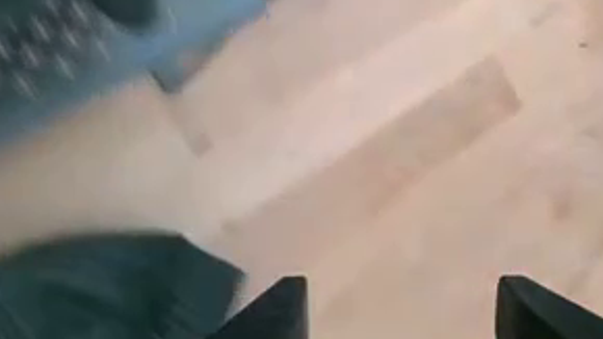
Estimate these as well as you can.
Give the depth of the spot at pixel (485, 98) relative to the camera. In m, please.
The spot at pixel (485, 98) sits about 0.516 metres away.
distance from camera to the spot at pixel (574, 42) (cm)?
Looks like 56.6 centimetres.
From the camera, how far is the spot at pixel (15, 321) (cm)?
It's 34.5 centimetres away.
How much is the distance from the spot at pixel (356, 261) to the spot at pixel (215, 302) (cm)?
Approximately 12.4 centimetres.
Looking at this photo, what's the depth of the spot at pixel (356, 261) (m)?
Estimated at 0.448 metres.
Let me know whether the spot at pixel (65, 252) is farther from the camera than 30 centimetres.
Yes.
